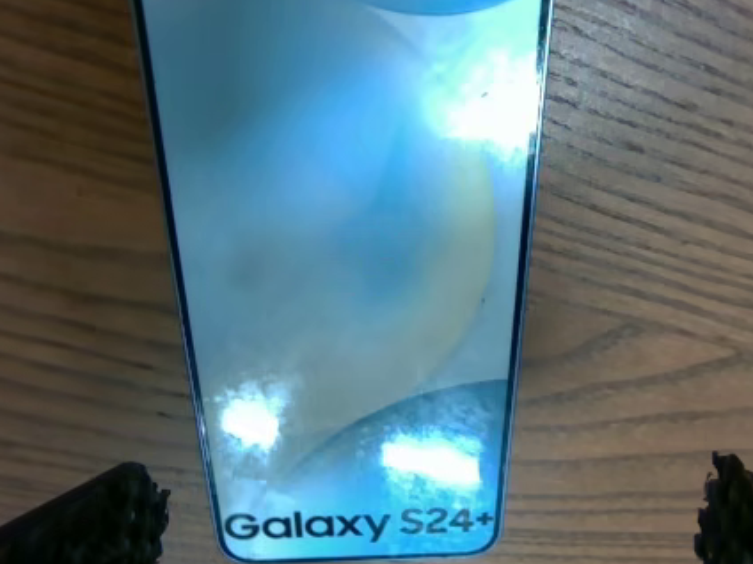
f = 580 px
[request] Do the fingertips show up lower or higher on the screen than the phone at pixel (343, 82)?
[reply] lower
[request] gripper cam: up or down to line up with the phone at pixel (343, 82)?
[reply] up
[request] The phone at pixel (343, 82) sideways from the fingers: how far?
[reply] 1.6cm left
